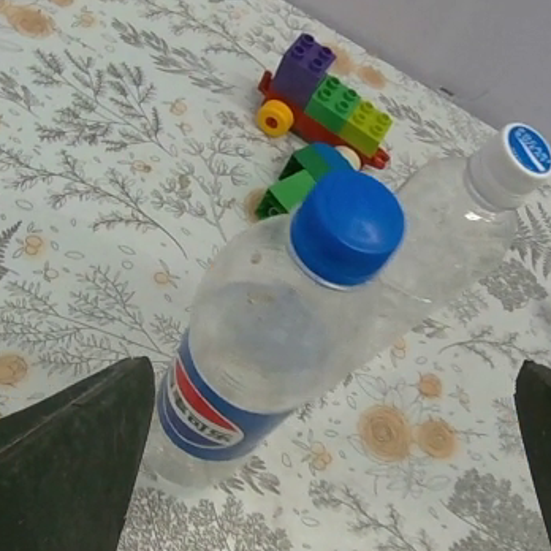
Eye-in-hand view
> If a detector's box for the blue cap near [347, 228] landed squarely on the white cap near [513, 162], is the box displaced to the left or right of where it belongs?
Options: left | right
right
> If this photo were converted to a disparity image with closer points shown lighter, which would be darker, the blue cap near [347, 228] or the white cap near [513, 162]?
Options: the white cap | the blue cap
the white cap
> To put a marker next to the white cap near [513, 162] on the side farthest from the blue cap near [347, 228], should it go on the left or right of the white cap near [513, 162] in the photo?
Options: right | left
right
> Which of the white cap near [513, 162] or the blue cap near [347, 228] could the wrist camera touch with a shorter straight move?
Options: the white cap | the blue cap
the blue cap
